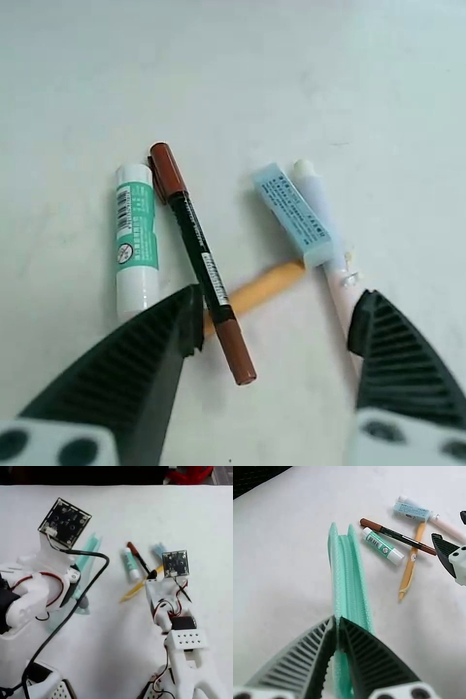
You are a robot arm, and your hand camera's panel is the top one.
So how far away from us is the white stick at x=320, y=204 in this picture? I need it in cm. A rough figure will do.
Approximately 21 cm.
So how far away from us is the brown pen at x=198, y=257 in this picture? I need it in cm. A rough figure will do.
Approximately 19 cm.
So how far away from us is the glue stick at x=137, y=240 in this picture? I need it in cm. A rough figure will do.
Approximately 20 cm.
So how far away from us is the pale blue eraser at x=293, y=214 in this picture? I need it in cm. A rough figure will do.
Approximately 20 cm.
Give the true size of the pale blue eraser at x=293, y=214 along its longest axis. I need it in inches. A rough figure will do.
About 2 in.
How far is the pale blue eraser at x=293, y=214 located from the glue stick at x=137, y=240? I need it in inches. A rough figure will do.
Around 3 in, point to point.
